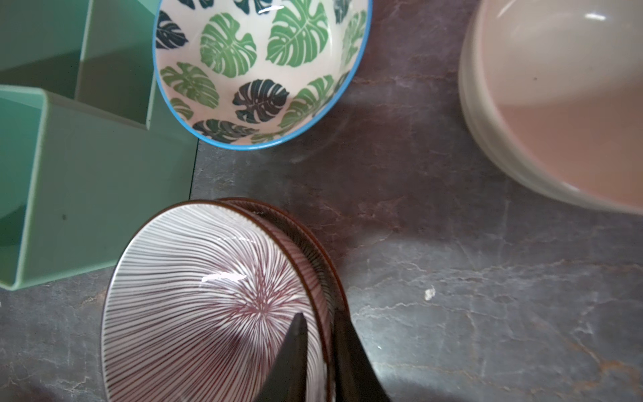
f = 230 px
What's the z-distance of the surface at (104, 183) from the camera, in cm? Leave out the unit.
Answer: 12.2
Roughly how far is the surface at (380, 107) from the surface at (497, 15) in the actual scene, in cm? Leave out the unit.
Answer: 7.1
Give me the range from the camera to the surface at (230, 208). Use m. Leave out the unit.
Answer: 0.100
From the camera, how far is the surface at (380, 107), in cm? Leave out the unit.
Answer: 15.3
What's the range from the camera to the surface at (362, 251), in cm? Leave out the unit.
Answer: 15.3
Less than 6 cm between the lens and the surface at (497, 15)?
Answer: no
